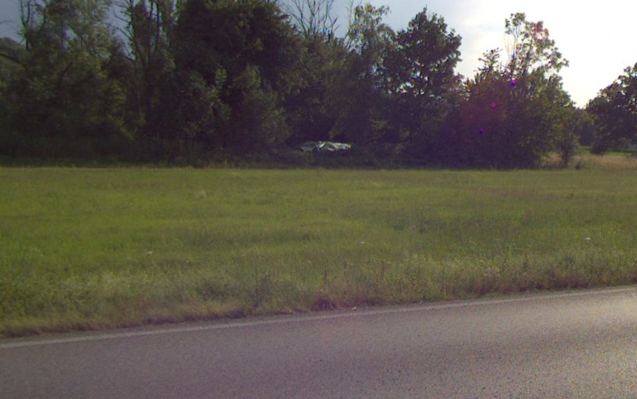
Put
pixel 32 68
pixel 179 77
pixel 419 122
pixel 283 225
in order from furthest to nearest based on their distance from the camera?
pixel 419 122 > pixel 179 77 > pixel 32 68 > pixel 283 225

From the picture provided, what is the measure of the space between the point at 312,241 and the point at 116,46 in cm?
4419

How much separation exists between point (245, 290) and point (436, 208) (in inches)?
472

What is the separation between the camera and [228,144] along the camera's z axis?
151 feet

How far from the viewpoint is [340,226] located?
48.1 feet

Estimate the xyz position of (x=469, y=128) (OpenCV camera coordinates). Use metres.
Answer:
(12.48, -5.61, 54.35)

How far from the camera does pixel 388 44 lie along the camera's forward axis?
6050cm

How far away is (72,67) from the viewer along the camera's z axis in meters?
44.7

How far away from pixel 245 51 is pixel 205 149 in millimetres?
12527

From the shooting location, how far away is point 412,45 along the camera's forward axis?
57621 mm

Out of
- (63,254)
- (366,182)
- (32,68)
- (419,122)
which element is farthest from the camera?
(419,122)

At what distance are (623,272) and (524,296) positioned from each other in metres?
2.57

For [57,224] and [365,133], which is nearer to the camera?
[57,224]

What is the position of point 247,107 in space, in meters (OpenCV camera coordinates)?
(-4.48, -5.89, 46.04)

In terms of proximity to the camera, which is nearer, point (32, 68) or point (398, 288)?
point (398, 288)

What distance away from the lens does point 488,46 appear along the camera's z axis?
60079mm

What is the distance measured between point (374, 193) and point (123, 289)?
17.8 metres

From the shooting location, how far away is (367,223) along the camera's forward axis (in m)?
15.4

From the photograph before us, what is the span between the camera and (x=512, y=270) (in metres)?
8.38

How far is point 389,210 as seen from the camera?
744 inches

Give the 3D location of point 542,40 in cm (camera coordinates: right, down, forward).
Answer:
(1972, -1351, 5672)

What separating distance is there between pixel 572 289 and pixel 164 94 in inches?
1552

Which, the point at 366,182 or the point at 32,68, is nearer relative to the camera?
the point at 366,182
